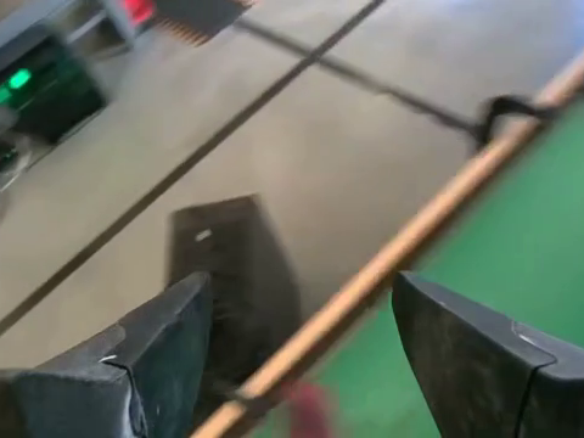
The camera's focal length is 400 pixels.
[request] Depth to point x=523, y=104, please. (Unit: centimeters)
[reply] Close to 61.2 centimeters.
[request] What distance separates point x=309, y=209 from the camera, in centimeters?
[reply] Looks like 164.9 centimeters.
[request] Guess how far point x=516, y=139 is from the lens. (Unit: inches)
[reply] 24.2 inches, roughly.
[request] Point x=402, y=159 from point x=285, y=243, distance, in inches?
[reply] It comes to 23.6 inches.
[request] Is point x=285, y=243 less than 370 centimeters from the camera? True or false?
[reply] true
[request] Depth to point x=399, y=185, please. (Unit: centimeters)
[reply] Roughly 161.7 centimeters.
